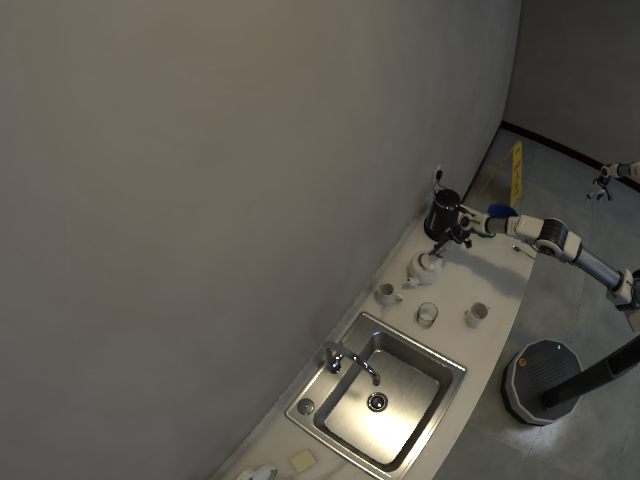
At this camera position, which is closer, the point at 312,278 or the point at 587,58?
the point at 312,278

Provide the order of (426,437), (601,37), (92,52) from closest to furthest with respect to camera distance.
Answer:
(92,52)
(426,437)
(601,37)

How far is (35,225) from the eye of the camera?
0.255m

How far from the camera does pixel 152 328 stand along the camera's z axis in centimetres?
46.2

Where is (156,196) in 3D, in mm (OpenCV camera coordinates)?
(-214, -57, 383)

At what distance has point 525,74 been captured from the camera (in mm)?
2727

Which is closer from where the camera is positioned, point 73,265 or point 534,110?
point 73,265

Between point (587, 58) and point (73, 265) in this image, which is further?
point (587, 58)

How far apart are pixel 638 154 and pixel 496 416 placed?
10.740ft

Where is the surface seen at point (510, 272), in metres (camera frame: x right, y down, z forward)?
(0.878, 0.150, 1.307)

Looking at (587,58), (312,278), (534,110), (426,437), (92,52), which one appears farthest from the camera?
(534,110)

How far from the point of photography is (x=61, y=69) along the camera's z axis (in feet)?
0.701

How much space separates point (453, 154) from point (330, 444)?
156.7 cm

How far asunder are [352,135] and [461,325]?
3.011 ft

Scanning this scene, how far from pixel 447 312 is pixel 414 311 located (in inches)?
5.58

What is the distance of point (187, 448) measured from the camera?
689 millimetres

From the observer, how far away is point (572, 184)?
2.718m

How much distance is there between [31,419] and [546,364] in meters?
2.298

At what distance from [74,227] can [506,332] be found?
1.410 m

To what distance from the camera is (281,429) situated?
1.057 meters

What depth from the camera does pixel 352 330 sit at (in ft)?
4.162

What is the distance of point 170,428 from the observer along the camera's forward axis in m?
0.598

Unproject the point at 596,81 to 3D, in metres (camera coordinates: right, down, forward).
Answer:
(2.861, -1.640, 2.178)
